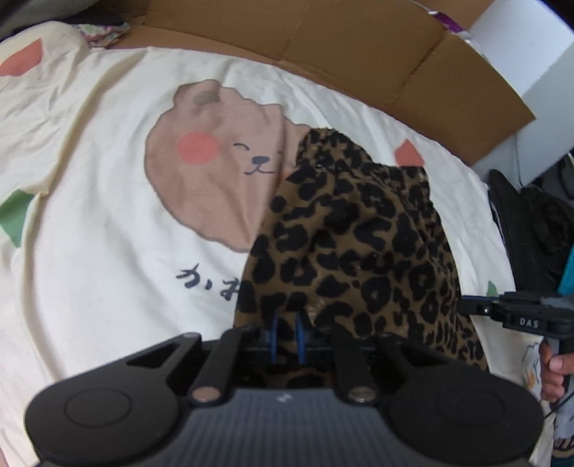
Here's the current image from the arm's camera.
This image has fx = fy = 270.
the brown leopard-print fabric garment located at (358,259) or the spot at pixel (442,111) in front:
the brown leopard-print fabric garment located at (358,259)
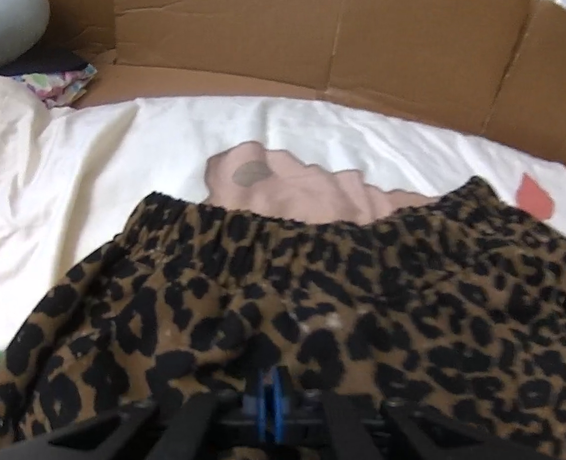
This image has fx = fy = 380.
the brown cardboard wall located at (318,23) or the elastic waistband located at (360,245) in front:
the elastic waistband
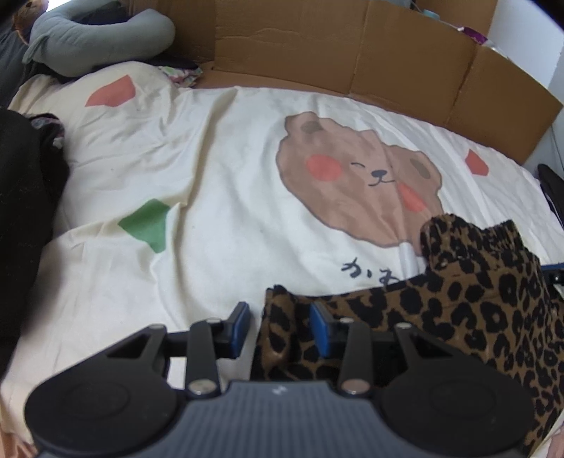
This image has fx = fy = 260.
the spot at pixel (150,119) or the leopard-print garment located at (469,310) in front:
the leopard-print garment located at (469,310)
